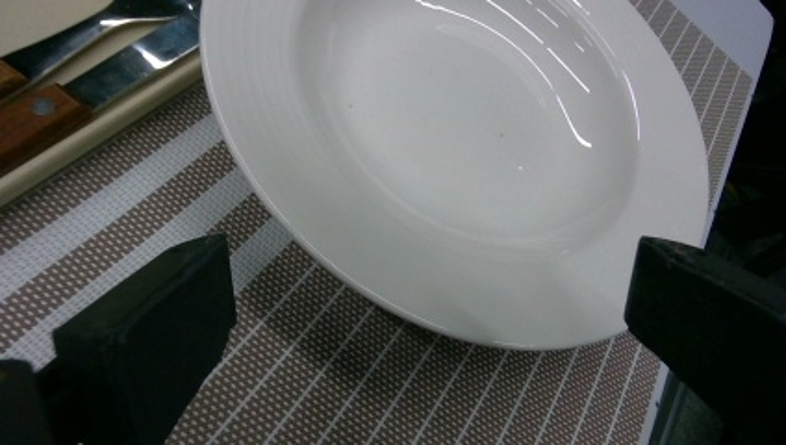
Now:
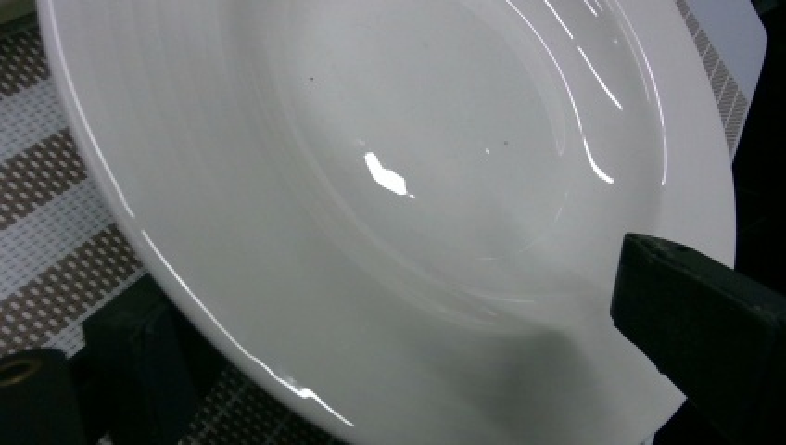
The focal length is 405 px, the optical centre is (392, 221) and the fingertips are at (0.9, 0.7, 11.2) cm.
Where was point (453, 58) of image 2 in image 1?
[453, 78]
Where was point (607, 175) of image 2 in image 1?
[586, 141]
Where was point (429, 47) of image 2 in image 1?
[434, 72]
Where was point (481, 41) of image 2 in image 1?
[474, 62]
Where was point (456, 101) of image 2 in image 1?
[459, 108]
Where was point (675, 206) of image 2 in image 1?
[650, 162]
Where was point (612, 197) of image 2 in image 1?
[591, 158]
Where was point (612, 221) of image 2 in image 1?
[593, 177]
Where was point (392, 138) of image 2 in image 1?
[413, 140]
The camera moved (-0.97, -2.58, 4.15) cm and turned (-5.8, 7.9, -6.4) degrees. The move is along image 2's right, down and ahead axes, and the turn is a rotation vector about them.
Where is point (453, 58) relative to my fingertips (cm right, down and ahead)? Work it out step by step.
Match in image 1: (453, 78)
Lens distortion: small
With the camera's turn undone = (453, 78) rotated by (5.8, -7.9, 6.4) degrees = (416, 37)
Disparity in x = 416 − 453 = -37 px
Pixels from centre = 416 − 392 = 24 px
Depth = (focal length × move right − pixels from centre × move ahead) ÷ disparity = (405 × (-0.97) − 24 × 4.15) ÷ (-37) = (-392.85 − 99.6) ÷ (-37) = -492.45 ÷ (-37) = 13.3 cm
Right of the camera = (x − centre x) × depth ÷ focal length = (453 − 392) × 13.3 ÷ 405 = 2.0 cm
Down from the camera = (y − centre y) × depth ÷ focal length = (58 − 221) × 13.3 ÷ 405 = -5.4 cm
Offset = (right, down, depth) − fingertips = (2.0, -5.4, 13.3) − (0.9, 0.7, 11.2) = (1.1, -6.1, 2.1) cm
If I closed now, would that point be between the fingertips? no
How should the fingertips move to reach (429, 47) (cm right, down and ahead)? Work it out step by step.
Match in image 1: (434, 72)
Lens distortion: small
With the camera's turn undone = (434, 72) rotated by (5.8, -7.9, 6.4) degrees = (398, 28)
Disparity in x = 398 − 429 = -31 px
Pixels from centre = 398 − 392 = 6 px
Depth = (focal length × move right − pixels from centre × move ahead) ÷ disparity = (405 × (-0.97) − 6 × 4.15) ÷ (-31) = (-392.85 − 24.9) ÷ (-31) = -417.75 ÷ (-31) = 13.5 cm
Right of the camera = (x − centre x) × depth ÷ focal length = (429 − 392) × 13.5 ÷ 405 = 1.2 cm
Down from the camera = (y − centre y) × depth ÷ focal length = (47 − 221) × 13.5 ÷ 405 = -5.8 cm
Offset = (right, down, depth) − fingertips = (1.2, -5.8, 13.5) − (0.9, 0.7, 11.2) = (0.3, -6.5, 2.3) cm
If I closed now, would that point be between the fingertips? no
